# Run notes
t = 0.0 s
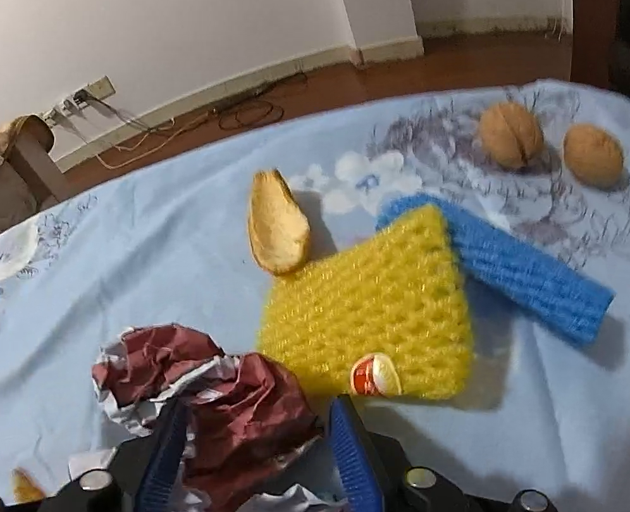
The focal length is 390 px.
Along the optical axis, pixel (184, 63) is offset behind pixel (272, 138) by 1.191m.
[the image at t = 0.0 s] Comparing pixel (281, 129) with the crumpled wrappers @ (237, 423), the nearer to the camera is the crumpled wrappers @ (237, 423).
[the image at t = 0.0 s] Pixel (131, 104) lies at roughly 1.483m from the camera.
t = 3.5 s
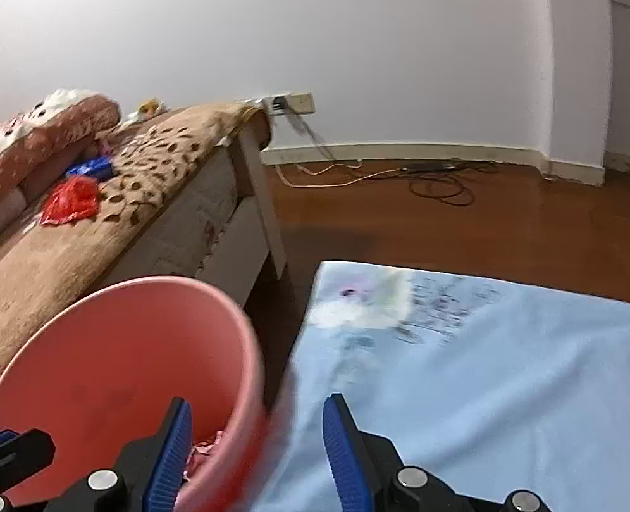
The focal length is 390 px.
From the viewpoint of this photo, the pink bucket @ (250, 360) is 0.218m away.
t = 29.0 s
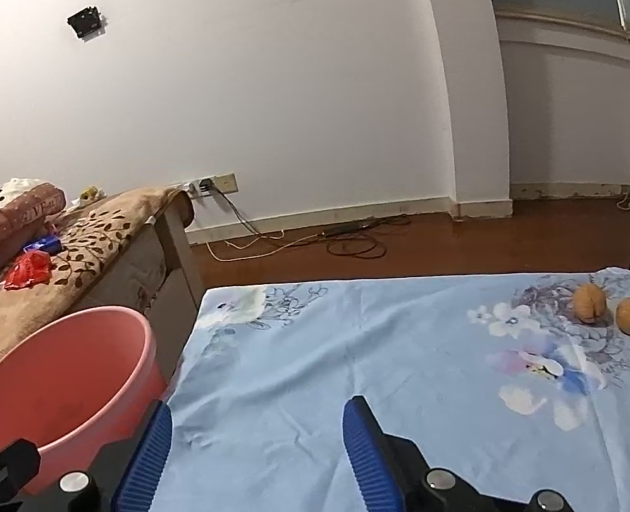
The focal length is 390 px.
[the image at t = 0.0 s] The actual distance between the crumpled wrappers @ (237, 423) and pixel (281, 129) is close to 0.184m.
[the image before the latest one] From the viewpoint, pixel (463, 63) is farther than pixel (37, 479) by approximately 1.137m.
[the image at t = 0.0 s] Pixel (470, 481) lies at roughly 0.105m from the camera.
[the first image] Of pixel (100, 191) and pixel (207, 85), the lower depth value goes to pixel (100, 191).
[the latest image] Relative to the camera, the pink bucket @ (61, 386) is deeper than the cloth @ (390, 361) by 0.079m.
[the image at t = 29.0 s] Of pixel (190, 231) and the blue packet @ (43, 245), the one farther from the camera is pixel (190, 231).
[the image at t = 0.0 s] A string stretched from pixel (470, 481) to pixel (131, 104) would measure 1.777m.
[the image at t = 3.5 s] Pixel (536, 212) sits 1.261m from the camera.
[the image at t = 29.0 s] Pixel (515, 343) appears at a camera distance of 0.304m.
